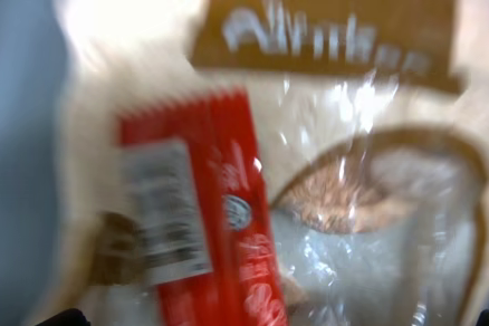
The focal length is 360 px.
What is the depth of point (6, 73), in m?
0.111
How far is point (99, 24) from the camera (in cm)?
11.0
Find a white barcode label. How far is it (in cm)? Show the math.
Pixel: (159, 172)
Endpoints: (141, 216), (198, 205)
Apparent size = √((198 - 141)² + (216 - 205)²) = 58 px
Physical size ≈ 1.4 cm
Distance from the camera = focal length · physical size / apparent size = 360 · 1.4 / 58 = 8.7 cm
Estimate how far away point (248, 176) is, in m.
0.087
